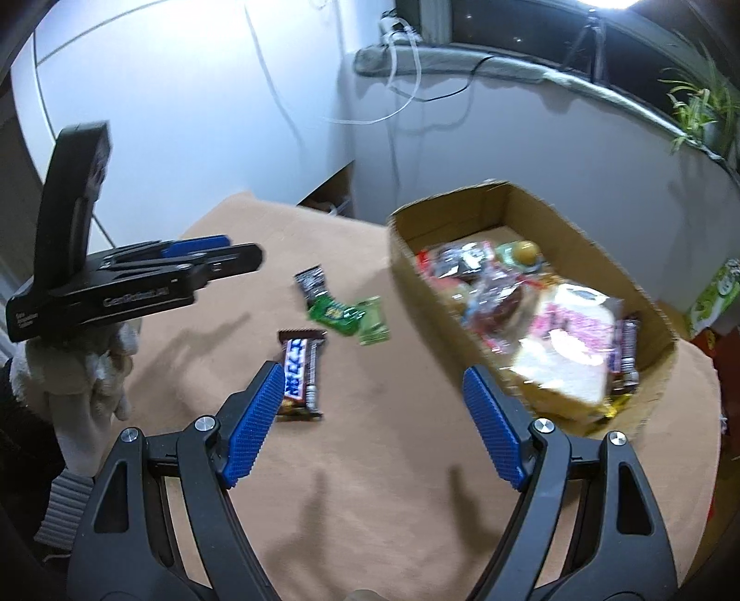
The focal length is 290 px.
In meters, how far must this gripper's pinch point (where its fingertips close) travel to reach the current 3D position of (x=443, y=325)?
0.10

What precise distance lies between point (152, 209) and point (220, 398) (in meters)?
0.31

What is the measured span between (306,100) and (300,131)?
7.4cm

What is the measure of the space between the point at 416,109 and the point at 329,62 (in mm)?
239

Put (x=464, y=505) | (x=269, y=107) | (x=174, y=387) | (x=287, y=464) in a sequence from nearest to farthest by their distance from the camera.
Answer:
(x=464, y=505) → (x=287, y=464) → (x=174, y=387) → (x=269, y=107)

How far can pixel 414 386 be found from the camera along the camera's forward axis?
212 mm

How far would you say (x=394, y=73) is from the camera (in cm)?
48.3

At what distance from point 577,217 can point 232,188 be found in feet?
2.40

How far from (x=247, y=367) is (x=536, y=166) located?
64.4 cm

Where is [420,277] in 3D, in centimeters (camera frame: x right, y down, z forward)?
(3.5, -1.1, 20.4)

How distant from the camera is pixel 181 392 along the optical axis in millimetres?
213

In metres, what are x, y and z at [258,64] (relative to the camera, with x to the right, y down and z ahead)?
(-0.203, -0.409, 0.358)

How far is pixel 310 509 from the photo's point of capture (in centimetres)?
15.4

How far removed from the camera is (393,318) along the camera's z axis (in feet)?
0.83

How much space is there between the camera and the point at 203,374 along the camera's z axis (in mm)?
226

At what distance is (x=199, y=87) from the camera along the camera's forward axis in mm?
293

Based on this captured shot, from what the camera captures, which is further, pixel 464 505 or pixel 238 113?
pixel 238 113

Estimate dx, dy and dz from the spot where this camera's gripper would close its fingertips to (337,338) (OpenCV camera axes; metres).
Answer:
(-0.031, 0.004, 0.116)

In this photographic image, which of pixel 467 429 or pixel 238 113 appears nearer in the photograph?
pixel 467 429

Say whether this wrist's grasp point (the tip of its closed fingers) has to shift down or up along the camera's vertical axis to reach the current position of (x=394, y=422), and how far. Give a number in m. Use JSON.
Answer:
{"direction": "down", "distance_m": 0.060}

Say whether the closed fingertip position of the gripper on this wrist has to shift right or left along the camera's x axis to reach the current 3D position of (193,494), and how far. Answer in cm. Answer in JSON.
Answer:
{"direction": "left", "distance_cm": 4.2}

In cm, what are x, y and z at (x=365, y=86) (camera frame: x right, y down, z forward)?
(-1.7, -50.1, 56.4)

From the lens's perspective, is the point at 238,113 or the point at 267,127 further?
the point at 267,127

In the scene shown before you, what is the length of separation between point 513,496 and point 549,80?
641 mm

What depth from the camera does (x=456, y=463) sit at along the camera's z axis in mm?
171

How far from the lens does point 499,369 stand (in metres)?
0.15

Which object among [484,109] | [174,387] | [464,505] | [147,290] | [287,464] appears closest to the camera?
[147,290]
